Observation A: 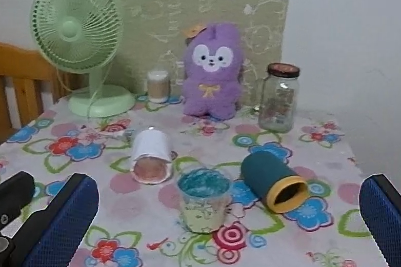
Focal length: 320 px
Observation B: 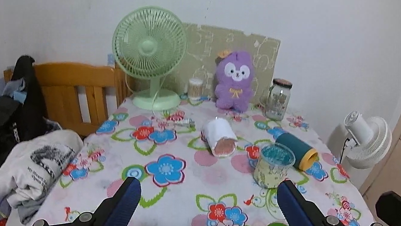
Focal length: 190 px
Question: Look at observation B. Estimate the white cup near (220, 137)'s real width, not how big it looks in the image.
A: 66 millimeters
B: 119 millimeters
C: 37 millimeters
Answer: A

